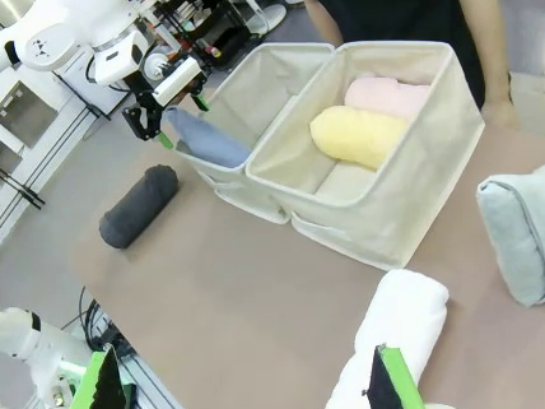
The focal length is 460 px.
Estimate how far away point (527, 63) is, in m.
1.655
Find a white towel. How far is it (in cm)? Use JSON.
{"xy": [405, 315], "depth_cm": 46.4}
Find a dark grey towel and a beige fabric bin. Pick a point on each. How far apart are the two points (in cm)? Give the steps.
Dark grey towel: pixel (122, 223), depth ≈ 96.3 cm
Beige fabric bin: pixel (375, 217), depth ≈ 51.0 cm
Gap across the image ≈ 39.7 cm
Depth gap = 96.3 − 51.0 = 45.3 cm
Straight-line distance = √(gap across the image² + depth gap²) = √(39.7² + 45.3²) = 60.2 cm
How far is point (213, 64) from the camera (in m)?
3.280
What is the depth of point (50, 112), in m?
4.066
